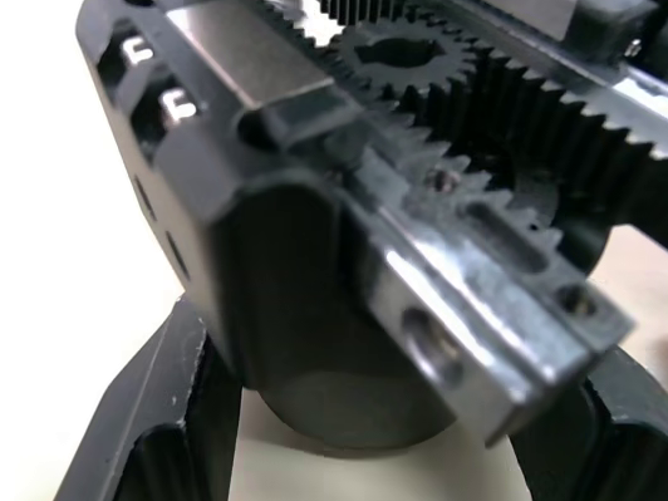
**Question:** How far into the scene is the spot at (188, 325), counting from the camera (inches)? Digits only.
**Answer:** 2.9

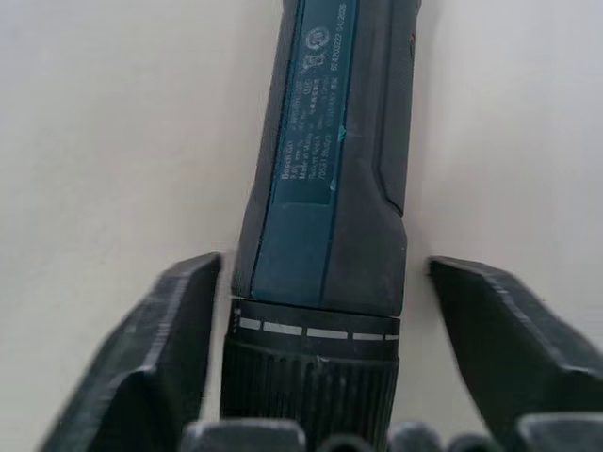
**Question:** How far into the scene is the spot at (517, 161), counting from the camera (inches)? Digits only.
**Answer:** 4.1

